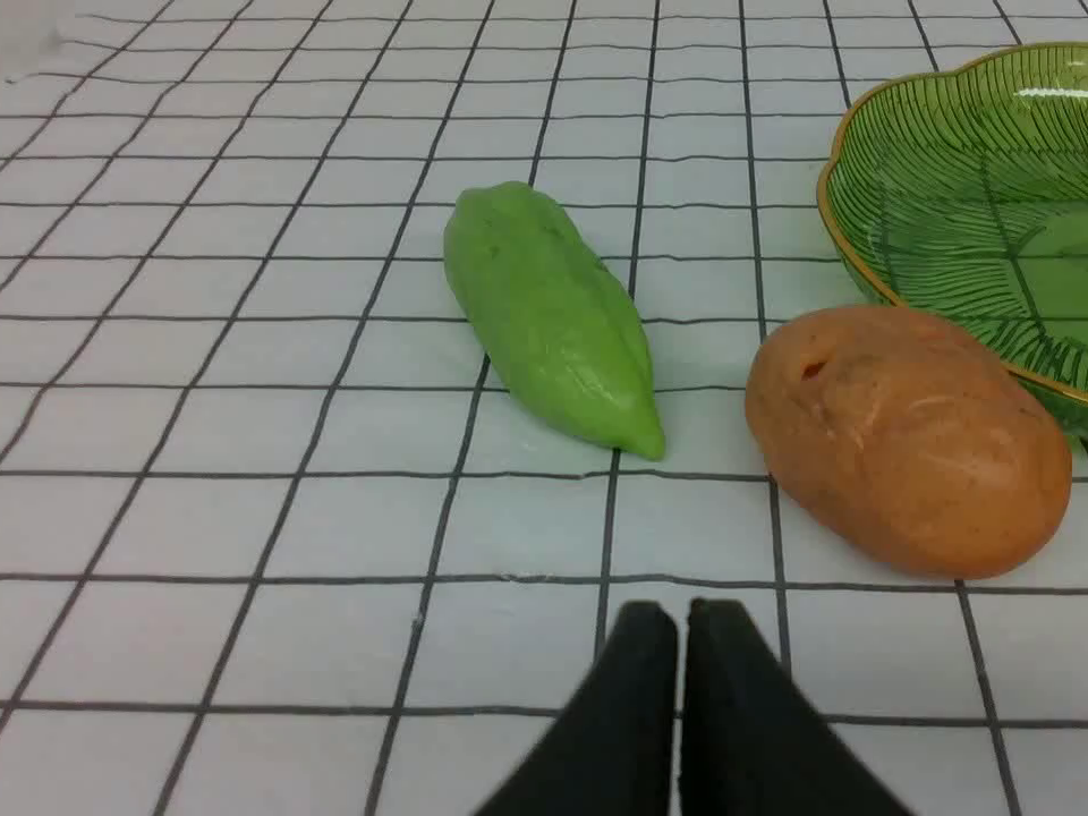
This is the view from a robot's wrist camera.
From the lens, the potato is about 238 mm away.
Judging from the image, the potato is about 88 mm long.
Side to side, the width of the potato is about 61 mm.
